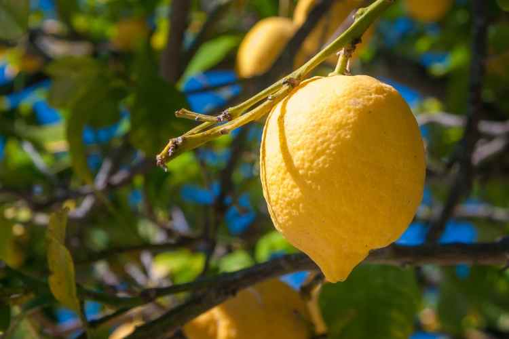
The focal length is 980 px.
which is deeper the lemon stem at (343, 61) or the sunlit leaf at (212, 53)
I'd go with the sunlit leaf.
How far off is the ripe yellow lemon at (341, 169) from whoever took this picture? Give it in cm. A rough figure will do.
Its depth is about 42 cm.
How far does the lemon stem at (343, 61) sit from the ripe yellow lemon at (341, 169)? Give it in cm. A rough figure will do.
roughly 6 cm
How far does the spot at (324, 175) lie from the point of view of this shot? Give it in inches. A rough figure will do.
17 in.
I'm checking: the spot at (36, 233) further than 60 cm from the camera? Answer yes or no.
Yes.
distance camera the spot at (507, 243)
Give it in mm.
Its depth is about 513 mm.
